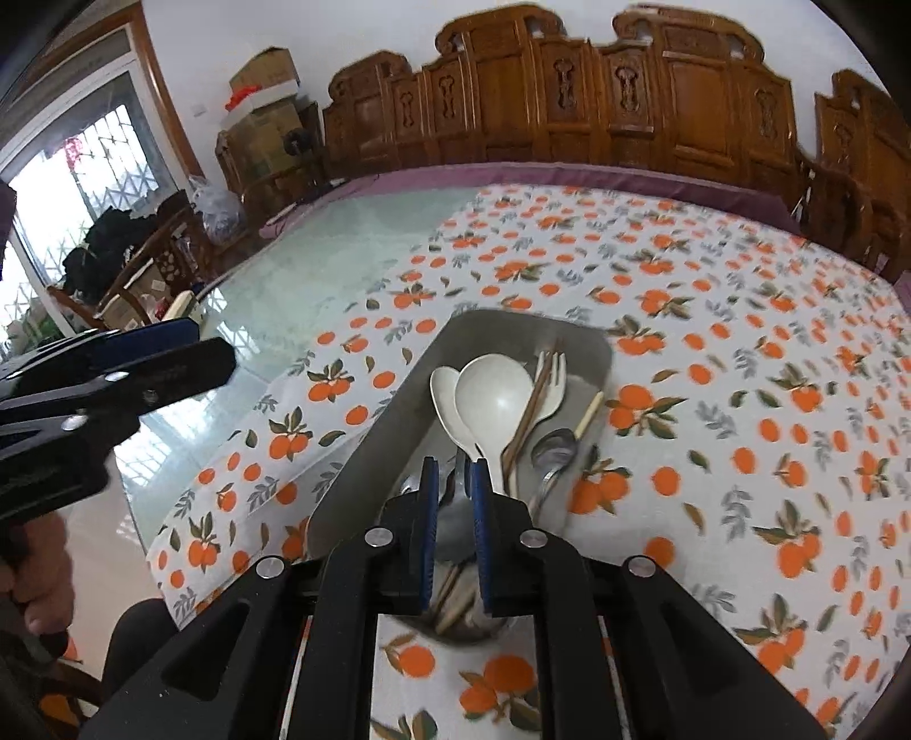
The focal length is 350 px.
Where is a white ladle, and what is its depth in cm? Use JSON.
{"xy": [495, 386], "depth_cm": 23.8}
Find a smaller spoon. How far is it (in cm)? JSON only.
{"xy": [555, 451], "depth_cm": 22.6}
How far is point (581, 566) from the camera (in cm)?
6.8
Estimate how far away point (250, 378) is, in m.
0.386
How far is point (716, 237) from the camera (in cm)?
35.5
